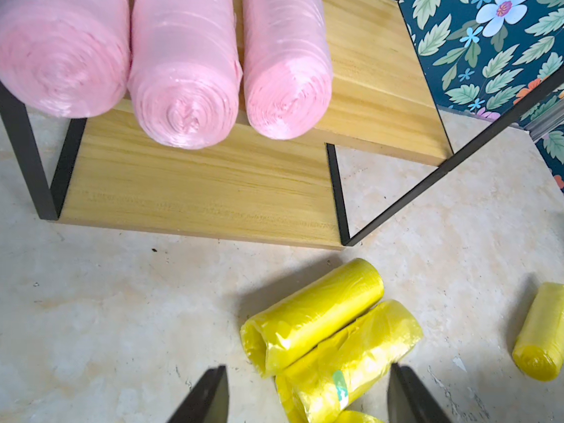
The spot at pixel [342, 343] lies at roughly thirty centimetres from the camera.
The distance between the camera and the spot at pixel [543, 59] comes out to fifty-nine centimetres.
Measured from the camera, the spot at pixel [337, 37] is twenty-seven centimetres away.
